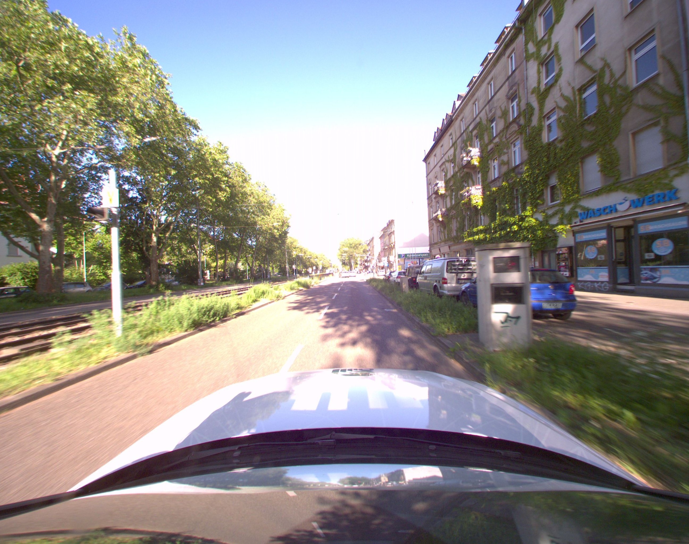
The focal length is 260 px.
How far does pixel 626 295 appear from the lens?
422 inches

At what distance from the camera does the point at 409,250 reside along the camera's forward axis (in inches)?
2550

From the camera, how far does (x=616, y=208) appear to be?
11.7m

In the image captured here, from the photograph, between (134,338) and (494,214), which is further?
(494,214)

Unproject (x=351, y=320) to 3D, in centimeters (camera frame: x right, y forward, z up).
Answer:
(6, 802, -154)

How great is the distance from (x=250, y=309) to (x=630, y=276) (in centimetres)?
1718

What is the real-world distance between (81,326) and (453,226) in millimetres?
30826

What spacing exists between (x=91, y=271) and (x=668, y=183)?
61.5 meters

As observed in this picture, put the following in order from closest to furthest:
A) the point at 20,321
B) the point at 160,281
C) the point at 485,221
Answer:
the point at 20,321 → the point at 485,221 → the point at 160,281

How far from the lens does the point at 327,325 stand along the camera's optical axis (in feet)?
24.0

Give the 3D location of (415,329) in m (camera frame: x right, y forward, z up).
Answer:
(1.72, 6.74, -1.53)

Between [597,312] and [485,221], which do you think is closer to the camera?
[597,312]

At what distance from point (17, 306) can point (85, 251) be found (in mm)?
33564

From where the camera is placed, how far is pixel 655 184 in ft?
33.7

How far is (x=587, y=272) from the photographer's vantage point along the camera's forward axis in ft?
44.1

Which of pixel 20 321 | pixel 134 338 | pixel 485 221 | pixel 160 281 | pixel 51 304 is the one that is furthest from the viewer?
pixel 160 281

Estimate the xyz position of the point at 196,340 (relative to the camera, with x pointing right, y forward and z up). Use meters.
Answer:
(-3.48, 5.85, -1.58)

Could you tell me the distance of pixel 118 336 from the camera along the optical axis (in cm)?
484

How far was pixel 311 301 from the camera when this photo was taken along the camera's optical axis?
13.2 m

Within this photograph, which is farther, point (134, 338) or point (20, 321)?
point (20, 321)

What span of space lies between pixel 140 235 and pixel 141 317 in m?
29.1

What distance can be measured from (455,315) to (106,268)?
52.3m

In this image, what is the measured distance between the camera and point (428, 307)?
24.4ft
